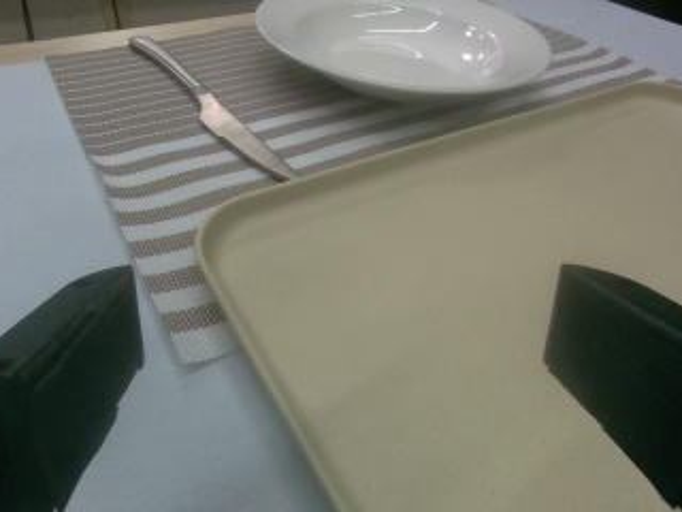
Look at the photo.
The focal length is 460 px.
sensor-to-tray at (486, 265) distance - 22.0 centimetres
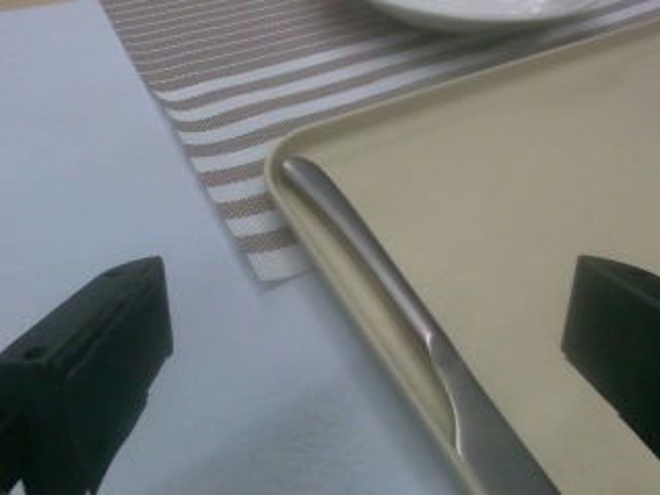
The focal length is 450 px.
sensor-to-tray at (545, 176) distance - 22.2 centimetres
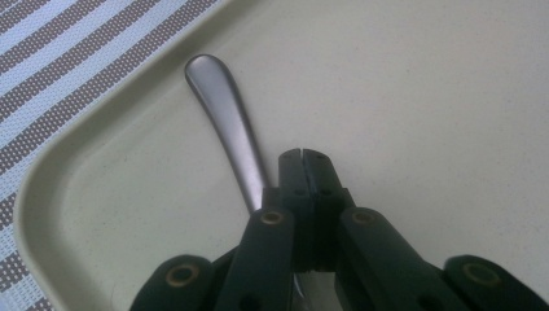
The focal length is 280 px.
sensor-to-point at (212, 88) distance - 12.3 centimetres
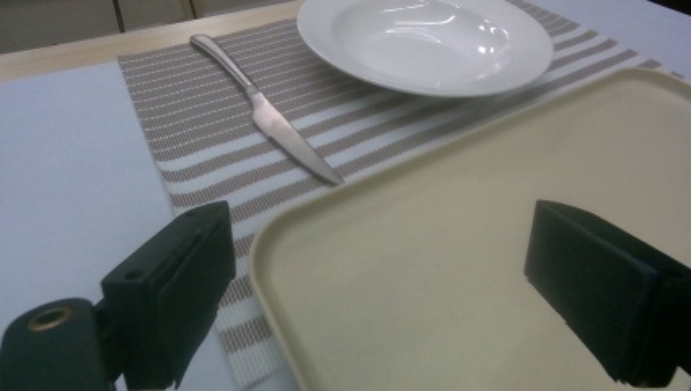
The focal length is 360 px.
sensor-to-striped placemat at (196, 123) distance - 25.1 centimetres
